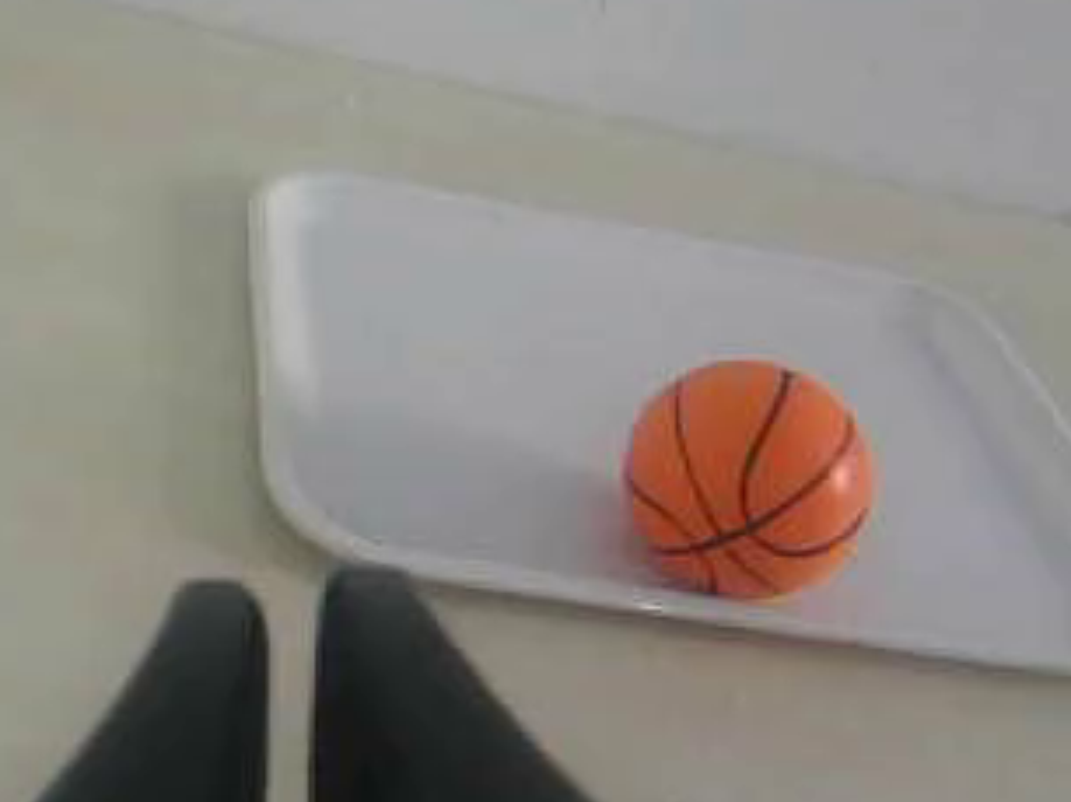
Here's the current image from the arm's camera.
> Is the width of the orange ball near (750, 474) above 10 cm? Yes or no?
No.
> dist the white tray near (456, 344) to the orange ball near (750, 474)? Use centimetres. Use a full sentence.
The estimated distance from the orange ball near (750, 474) to the white tray near (456, 344) is 12.4 cm.
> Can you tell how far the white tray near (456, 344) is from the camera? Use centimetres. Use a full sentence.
From the viewpoint of this photo, the white tray near (456, 344) is 51.6 cm away.
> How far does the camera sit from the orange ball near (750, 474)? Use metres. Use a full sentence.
The orange ball near (750, 474) is at a depth of 0.411 m.
